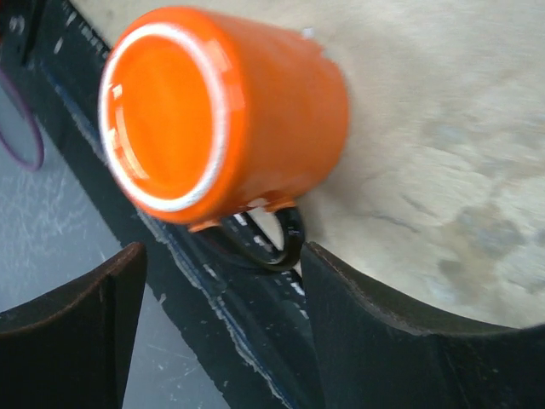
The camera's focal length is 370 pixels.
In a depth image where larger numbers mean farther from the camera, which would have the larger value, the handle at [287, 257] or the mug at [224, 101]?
The handle.
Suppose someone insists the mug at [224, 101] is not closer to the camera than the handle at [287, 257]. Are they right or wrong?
Wrong.
